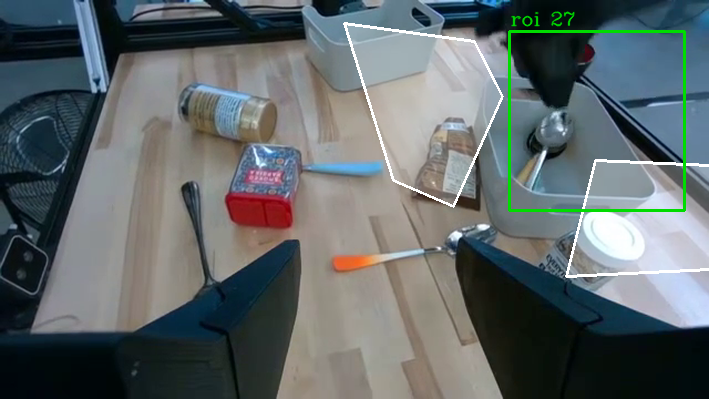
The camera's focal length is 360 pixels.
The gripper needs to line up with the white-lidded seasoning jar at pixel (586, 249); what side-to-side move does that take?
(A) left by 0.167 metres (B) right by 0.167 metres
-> (B)
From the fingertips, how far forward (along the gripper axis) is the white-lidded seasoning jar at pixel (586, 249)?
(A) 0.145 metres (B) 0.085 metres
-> (A)
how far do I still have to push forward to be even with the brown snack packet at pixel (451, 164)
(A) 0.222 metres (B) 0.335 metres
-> (B)
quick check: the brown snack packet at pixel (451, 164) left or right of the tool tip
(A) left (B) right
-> (B)
